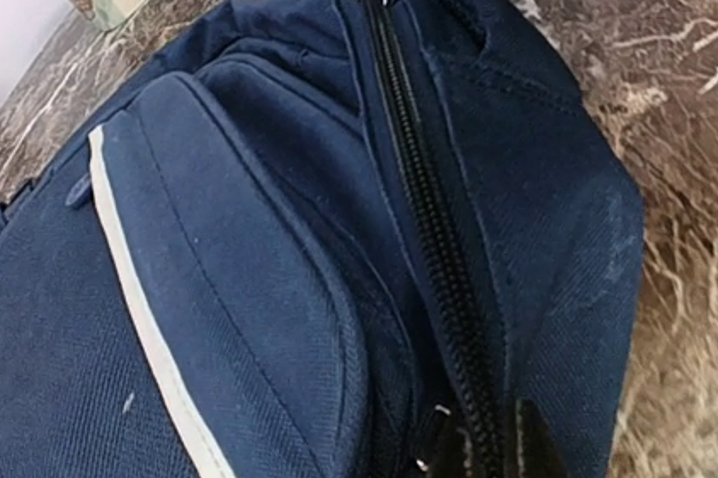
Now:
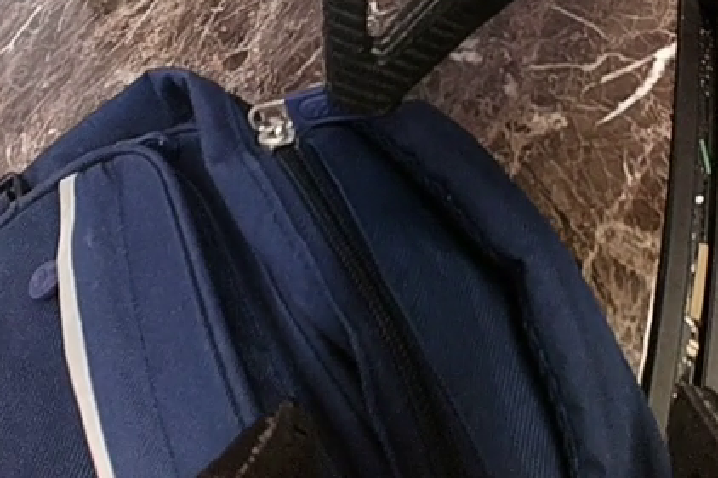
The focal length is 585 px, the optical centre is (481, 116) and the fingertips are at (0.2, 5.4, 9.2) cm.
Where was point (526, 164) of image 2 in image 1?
[630, 146]
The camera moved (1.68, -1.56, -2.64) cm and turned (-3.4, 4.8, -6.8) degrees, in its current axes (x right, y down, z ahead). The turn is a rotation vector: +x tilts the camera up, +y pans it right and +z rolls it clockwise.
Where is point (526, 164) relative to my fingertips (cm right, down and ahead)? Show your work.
Match in image 1: (630, 146)
Lens distortion: small
With the camera's turn undone = (630, 146) rotated by (3.4, -4.8, 6.8) degrees = (576, 125)
Disparity in x = 576 − 526 = 50 px
Pixels from centre = 576 − 481 = 95 px
Depth = (focal length × move right − pixels from centre × move ahead) / disparity = (585 × 1.68 − 95 × (-2.64)) / 50 = (982.8 − (-250.8)) / 50 = 1233.6 / 50 = 24.7 cm
Right of the camera = (x − centre x) × depth / focal length = (526 − 481) × 24.7 / 585 = 1.9 cm
Down from the camera = (y − centre y) × depth / focal length = (164 − 116) × 24.7 / 585 = 2.0 cm
Offset = (right, down, depth) − fingertips = (1.9, 2.0, 24.7) − (0.2, 5.4, 9.2) = (1.7, -3.4, 15.5) cm
If I closed now, would that point be between the fingertips? no
